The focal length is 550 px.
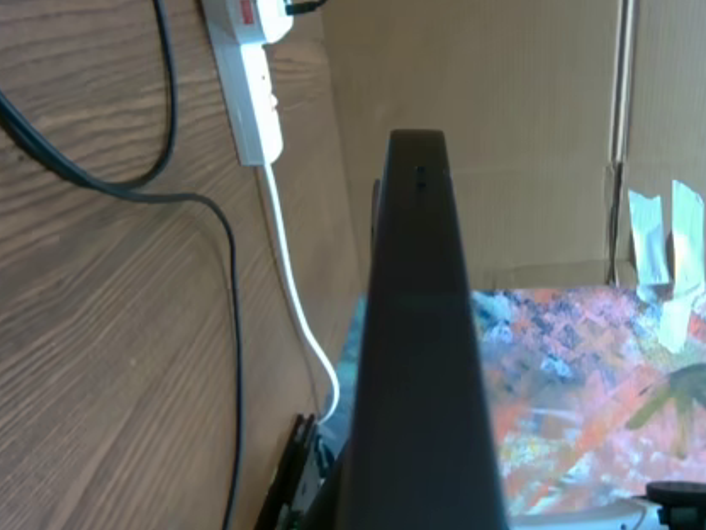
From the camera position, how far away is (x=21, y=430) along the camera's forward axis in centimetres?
25.9

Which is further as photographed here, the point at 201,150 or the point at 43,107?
the point at 201,150

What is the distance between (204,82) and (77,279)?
0.21 metres

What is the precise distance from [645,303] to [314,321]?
63.3 centimetres

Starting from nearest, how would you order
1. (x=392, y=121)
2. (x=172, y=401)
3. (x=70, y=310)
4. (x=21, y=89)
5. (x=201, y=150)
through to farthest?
(x=21, y=89) → (x=70, y=310) → (x=172, y=401) → (x=201, y=150) → (x=392, y=121)

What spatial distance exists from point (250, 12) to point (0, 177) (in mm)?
248

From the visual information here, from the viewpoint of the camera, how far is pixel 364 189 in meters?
0.94

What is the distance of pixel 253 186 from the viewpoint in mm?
535

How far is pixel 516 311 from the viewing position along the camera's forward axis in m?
1.00

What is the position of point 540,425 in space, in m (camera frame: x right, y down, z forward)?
(0.390, 0.334, 1.106)

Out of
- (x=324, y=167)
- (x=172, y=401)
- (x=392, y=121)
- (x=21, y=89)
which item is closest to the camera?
(x=21, y=89)

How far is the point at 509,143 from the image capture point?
868 mm

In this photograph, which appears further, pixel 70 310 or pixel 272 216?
pixel 272 216

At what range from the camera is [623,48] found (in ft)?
2.57

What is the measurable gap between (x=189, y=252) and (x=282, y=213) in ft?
0.70

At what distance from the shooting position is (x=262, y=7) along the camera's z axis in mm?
435

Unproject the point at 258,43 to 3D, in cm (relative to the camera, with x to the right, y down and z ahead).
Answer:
(-7.4, -17.7, 45.3)

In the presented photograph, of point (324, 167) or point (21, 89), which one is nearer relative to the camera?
point (21, 89)

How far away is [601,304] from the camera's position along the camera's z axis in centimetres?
97.0

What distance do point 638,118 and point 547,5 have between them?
0.740 feet

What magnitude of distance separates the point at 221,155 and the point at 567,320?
0.75 metres

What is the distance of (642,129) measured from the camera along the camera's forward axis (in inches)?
32.64

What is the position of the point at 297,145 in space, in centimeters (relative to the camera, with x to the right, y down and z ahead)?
(-6.5, -14.4, 67.8)
